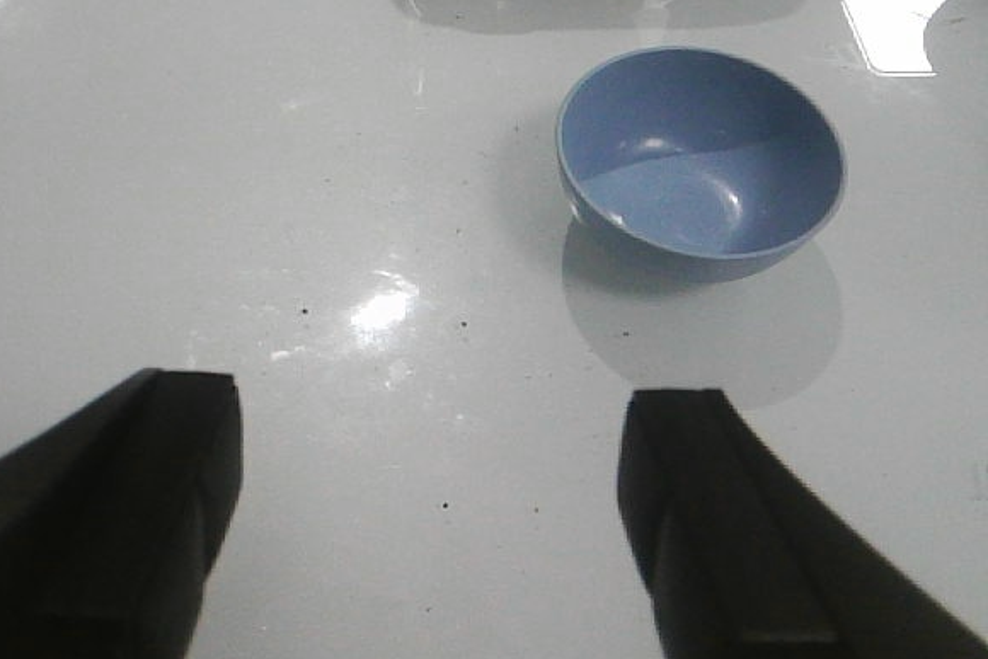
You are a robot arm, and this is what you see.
### What's the blue bowl at x=702, y=167's width? A rough figure will do.
5 inches.

